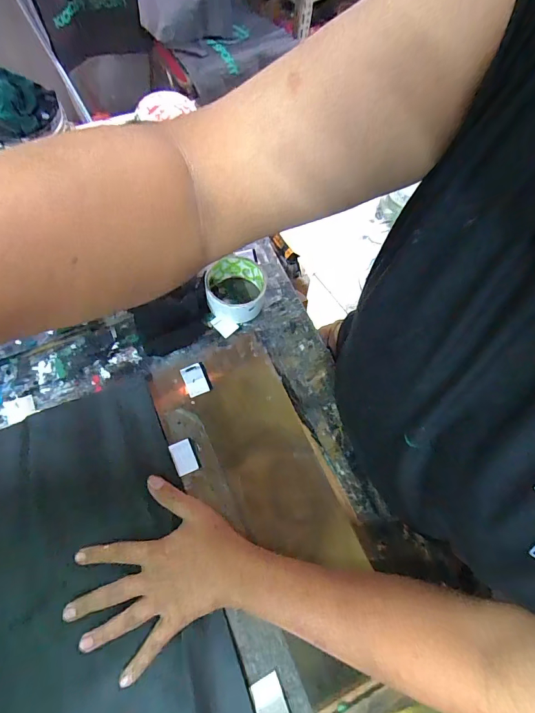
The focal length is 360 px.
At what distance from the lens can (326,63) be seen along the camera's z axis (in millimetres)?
188

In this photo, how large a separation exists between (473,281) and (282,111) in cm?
14.4

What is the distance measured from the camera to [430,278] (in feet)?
0.774

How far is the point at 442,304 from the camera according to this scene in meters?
0.234

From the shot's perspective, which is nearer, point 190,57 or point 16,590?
point 16,590

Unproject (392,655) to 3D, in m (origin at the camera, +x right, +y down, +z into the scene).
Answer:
(0.102, 0.243, 0.294)

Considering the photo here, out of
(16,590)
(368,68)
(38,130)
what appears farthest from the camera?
(38,130)

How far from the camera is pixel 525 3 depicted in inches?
5.99

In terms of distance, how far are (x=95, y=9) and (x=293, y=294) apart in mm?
1417

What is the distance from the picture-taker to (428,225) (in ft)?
0.739

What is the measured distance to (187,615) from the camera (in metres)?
0.359

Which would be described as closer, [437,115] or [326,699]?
[437,115]

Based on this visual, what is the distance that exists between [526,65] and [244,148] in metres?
0.135

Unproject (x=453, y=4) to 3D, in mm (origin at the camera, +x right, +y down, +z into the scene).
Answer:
(84, -159, 163)

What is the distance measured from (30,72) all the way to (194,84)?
3.442 ft

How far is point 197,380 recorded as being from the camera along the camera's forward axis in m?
0.482

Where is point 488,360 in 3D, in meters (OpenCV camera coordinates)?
(0.134, 0.002, 0.219)

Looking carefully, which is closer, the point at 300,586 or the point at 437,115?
the point at 437,115

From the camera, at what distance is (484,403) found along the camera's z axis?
22.7cm

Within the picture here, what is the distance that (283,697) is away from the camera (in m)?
0.354

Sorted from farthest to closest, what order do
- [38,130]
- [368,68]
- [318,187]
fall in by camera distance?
[38,130] > [318,187] > [368,68]

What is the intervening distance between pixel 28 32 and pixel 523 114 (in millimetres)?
2245

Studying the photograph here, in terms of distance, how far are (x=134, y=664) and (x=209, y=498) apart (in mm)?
165
